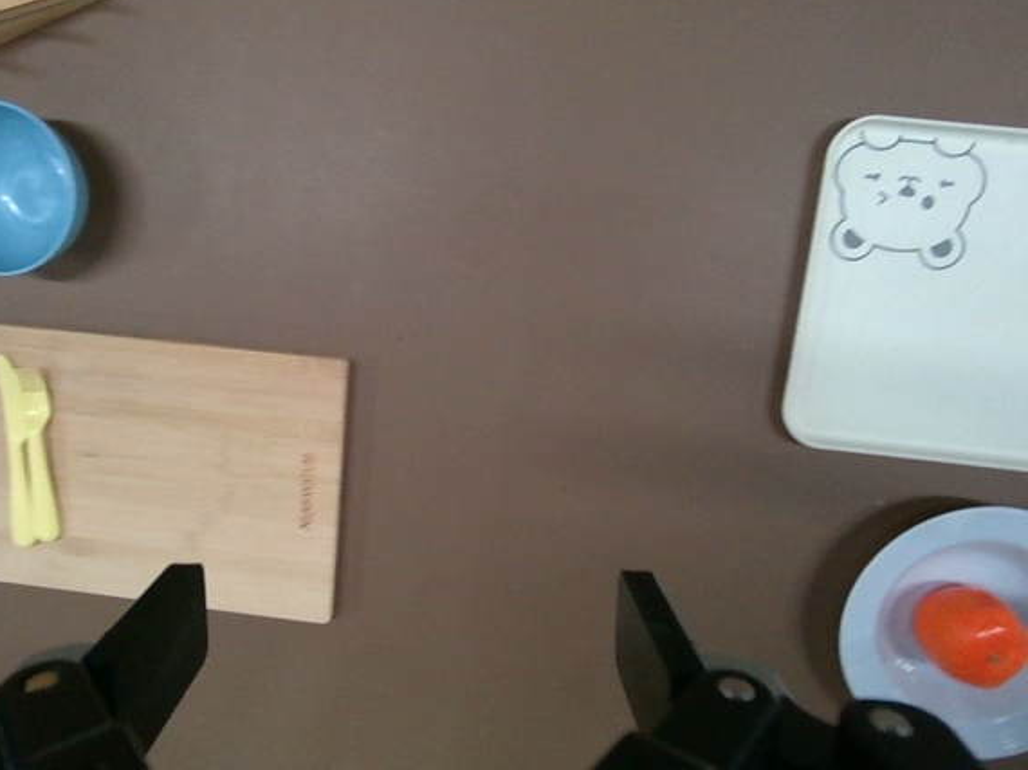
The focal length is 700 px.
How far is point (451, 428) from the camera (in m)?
0.600
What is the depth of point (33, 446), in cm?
60.8
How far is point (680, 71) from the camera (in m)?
0.550
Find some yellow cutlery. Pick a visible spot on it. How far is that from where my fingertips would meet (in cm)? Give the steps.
Where the fingertips would meet: pixel (412, 609), depth ~ 16.4 cm
Yellow cutlery: pixel (42, 491), depth ~ 61.2 cm
Ahead = object depth - fingertip depth = 61.2 - 16.4 = 44.8 cm
Right of the fingertips ~ -35.5 cm
Down from the fingertips ~ 6.7 cm
Straight-line distance = sqrt(ahead**2 + right**2 + down**2) = sqrt(44.8**2 + (-35.5)**2 + 6.7**2) = 57.6 cm
